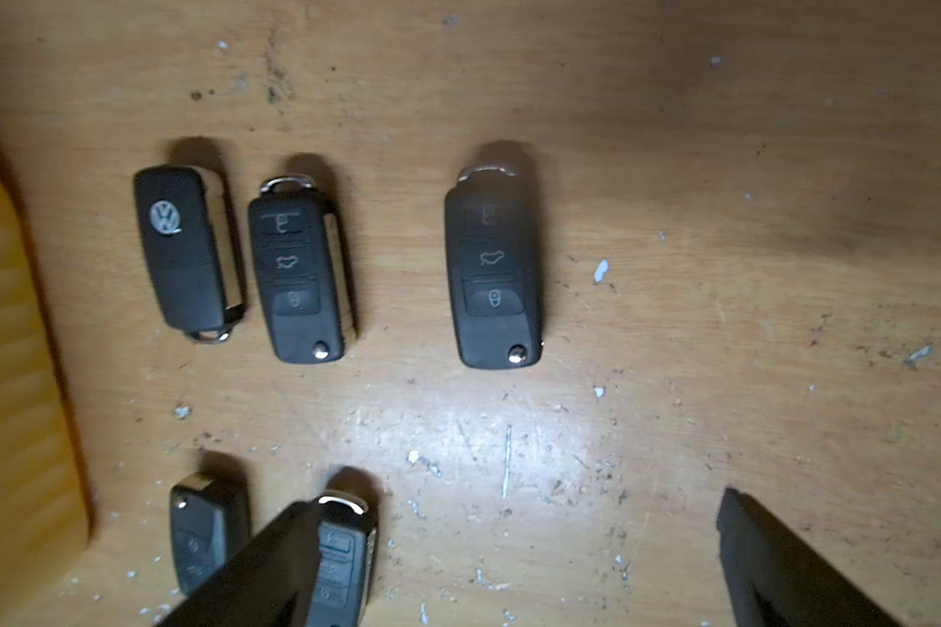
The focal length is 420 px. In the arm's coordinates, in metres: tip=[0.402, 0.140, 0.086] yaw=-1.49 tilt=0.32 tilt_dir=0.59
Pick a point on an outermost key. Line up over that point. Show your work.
Outermost key: pixel (495, 271)
Going straight down, the gripper lands at: (542, 379)
Error right in the image ≈ -0.016 m
Error up in the image ≈ 0.043 m
Image right, in the arm's axes = (cos(yaw), sin(yaw)) = (cos(-1.49), sin(-1.49)) = (0.081, -0.997)
Image up, in the arm's axes = (-sin(yaw), cos(yaw)) = (0.997, 0.081)
Move = error right × image right + error up × image up = -0.016 × (0.081, -0.997) + 0.043 × (0.997, 0.081) = (0.042, 0.019) m
Goal = tip + move = (0.402, 0.140) + (0.042, 0.019) = (0.444, 0.159) m
Distance to move = √(0.042² + 0.019²) = 0.046 m
Lined up already (within 0.02 m)? 0.046 ≥ 0.02, so no
